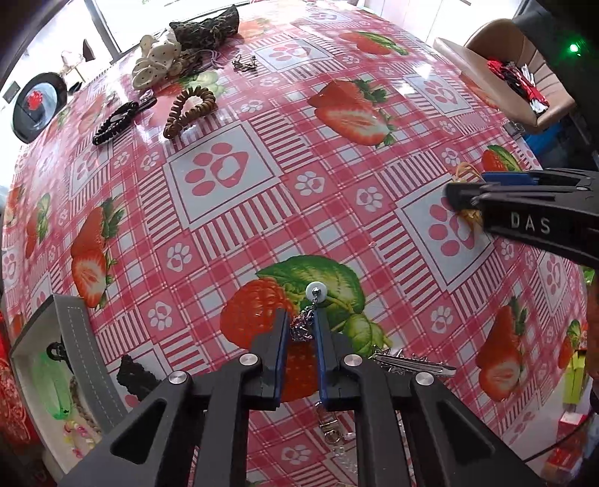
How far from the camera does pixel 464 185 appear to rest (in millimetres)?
121

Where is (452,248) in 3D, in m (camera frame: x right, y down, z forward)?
(0.106, -0.005, 0.139)

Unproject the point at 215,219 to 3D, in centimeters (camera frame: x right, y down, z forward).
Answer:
(-5.6, -2.3, 14.1)

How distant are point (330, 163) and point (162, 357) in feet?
0.571

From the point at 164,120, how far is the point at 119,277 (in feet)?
0.478

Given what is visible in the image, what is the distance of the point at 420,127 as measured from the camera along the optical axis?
0.162 metres

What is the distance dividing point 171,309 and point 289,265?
0.269 ft

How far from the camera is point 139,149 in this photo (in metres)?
0.155

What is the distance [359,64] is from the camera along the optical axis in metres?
0.182

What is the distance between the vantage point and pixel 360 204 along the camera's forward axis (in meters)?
0.145

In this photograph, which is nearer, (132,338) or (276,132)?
(132,338)

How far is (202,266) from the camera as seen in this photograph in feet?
0.441

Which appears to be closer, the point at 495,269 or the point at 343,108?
the point at 495,269

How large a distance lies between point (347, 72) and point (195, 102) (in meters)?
0.153

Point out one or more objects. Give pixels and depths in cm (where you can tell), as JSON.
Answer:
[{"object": "cream dotted scrunchie", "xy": [155, 63]}, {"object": "brown beaded bracelet", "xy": [191, 111]}, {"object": "silver chain", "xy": [304, 327]}, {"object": "dark woven pouch", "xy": [206, 26]}, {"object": "small white disc charm", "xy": [317, 291], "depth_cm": 12.8}, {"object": "round black mirror", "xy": [37, 102]}]

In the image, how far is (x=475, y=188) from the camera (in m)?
0.111

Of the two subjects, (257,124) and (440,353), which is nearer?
(440,353)

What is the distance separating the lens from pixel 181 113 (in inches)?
6.36
